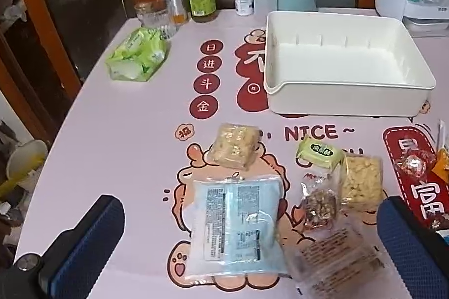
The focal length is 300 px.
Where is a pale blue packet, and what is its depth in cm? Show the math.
Pixel: (234, 231)
Opposite edges: (192, 230), (276, 225)
Apparent size = √((276 - 192)² + (230 - 225)²) = 84 px
True size ≈ 11.3 cm
Distance = focal length × true size / apparent size = 300 × 11.3 / 84 = 40.4 cm
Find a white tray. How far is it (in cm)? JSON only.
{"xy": [326, 62], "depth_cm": 66.0}
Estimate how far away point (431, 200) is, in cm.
41.0
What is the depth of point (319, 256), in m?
0.336
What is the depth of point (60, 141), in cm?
53.9
